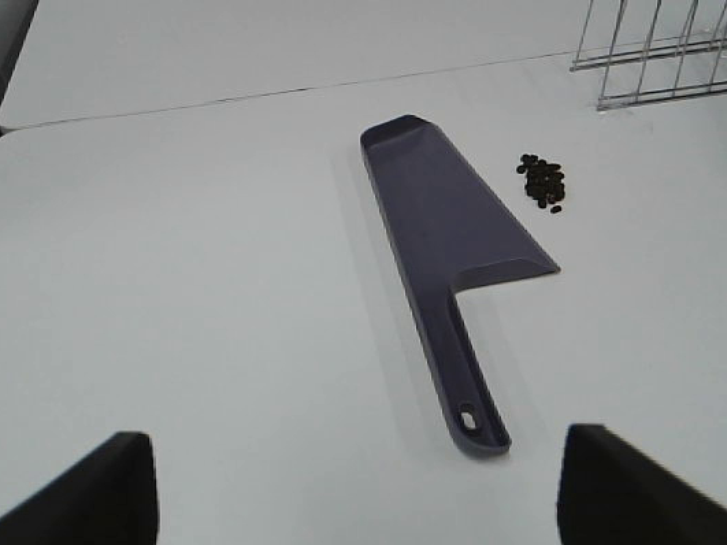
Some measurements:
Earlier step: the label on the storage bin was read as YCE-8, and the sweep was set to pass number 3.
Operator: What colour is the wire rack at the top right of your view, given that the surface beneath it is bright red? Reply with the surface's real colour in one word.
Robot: White
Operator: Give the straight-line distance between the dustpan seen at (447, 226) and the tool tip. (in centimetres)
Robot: 42.1 cm
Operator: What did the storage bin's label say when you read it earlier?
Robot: It said YCE-8.
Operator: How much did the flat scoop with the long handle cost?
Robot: I can't tell its price from a photo.
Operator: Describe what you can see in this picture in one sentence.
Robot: A dark dustpan with a long handle lies on a pale surface beside a small pile of dark bits, with part of a metal wire rack at the top right and two dark gripper tips at the bottom corners.
